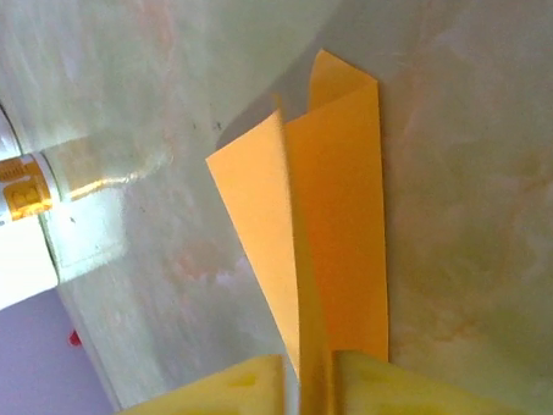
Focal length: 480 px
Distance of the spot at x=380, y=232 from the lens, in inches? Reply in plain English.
Its depth is about 4.3 inches.
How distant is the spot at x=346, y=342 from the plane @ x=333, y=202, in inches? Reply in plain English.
I get 1.5 inches.
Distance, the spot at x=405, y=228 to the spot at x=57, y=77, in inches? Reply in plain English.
9.8 inches or so.
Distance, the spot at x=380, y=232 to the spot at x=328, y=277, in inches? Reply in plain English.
It comes to 0.6 inches.
